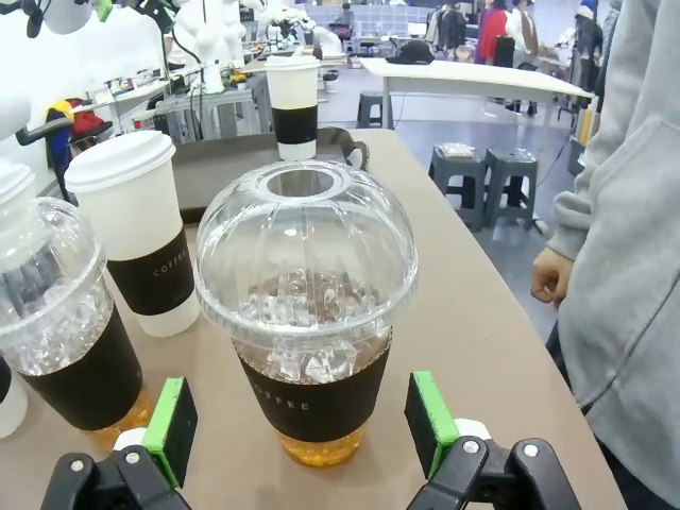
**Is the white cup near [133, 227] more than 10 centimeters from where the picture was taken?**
Yes.

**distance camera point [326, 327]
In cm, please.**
12.5 centimeters.

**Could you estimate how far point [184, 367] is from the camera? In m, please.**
0.290 meters.

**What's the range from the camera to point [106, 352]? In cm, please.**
17.4 centimeters.

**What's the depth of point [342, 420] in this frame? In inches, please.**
7.0 inches.

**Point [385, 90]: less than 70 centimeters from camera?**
No.

